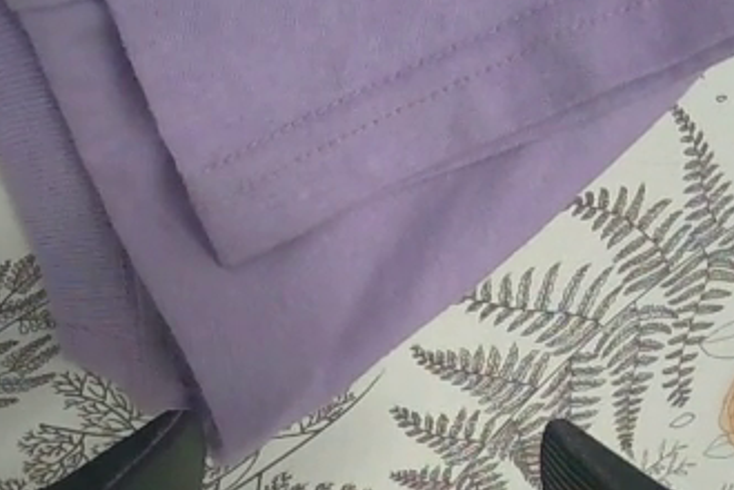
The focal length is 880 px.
From the tips of the fingers, how far is it to the lavender fabric near (x=348, y=30)?

7.3 cm

